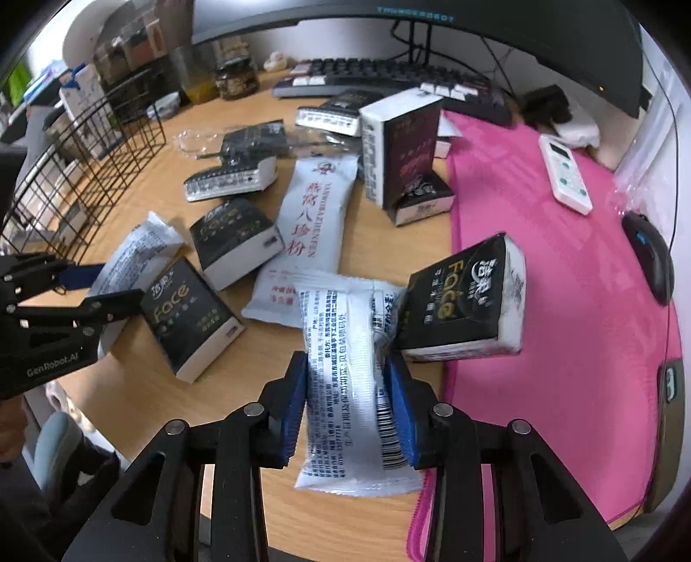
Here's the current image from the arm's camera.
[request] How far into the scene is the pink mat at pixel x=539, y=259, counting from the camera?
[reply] About 0.160 m.
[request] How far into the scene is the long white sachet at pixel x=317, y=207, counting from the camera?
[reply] About 0.176 m.
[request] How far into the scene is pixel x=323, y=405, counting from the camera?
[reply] About 0.103 m.
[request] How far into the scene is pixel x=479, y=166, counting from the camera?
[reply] About 0.205 m.
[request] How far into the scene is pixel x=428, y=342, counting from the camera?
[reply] About 0.103 m.
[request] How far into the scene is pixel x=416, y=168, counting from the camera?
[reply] About 0.145 m.
